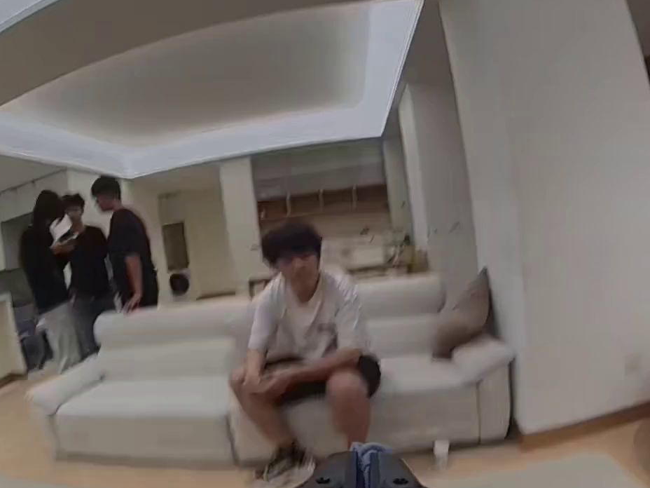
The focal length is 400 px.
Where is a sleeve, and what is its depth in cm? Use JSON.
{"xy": [351, 333], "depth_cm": 153.2}
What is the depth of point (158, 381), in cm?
223.2
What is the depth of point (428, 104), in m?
3.35
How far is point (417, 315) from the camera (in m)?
2.30
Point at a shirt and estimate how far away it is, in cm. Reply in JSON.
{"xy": [309, 329], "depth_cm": 164.2}
